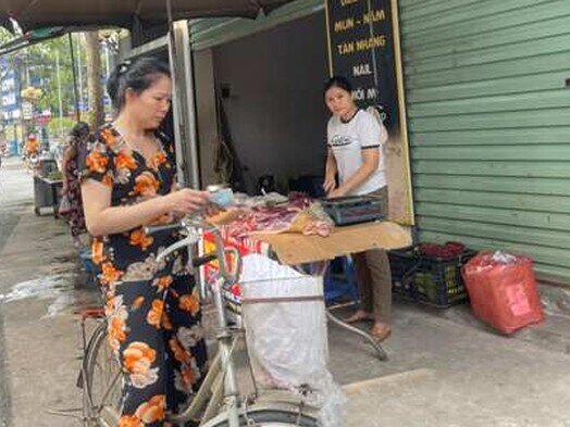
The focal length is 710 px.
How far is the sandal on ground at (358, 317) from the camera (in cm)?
461.3
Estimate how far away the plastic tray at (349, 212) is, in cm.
346.3
